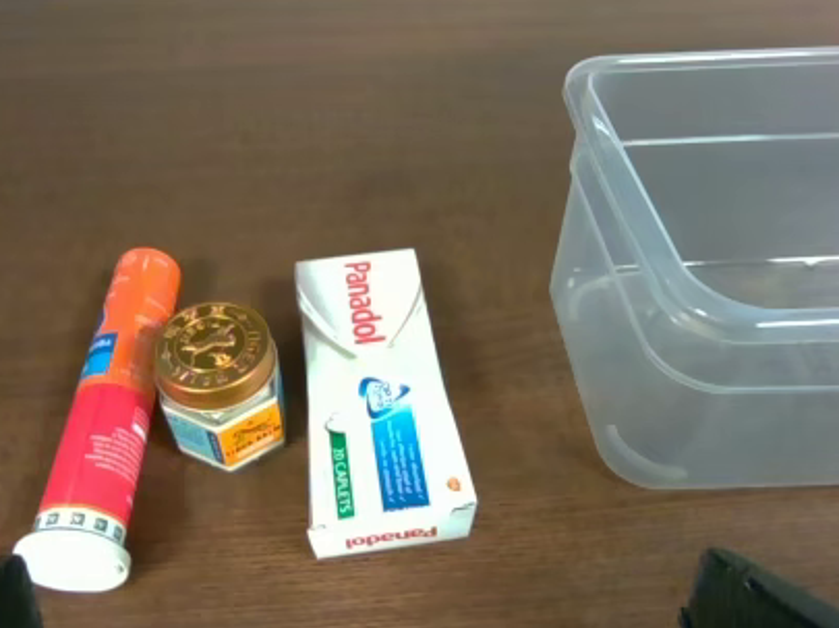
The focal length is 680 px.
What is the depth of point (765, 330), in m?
0.170
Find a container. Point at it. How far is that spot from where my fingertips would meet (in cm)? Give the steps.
Where the fingertips would meet: pixel (363, 590), depth ≈ 9.5 cm
Container: pixel (792, 276), depth ≈ 30.9 cm
Ahead = object depth - fingertip depth = 30.9 - 9.5 = 21.4 cm
Right of the fingertips ≈ 19.6 cm
Down from the fingertips ≈ -6.9 cm
Total distance = √(ahead² + right² + down²) = √(21.4² + 19.6² + (-6.9)²) = 29.8 cm
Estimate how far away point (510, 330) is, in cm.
29.3
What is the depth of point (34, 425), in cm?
26.4
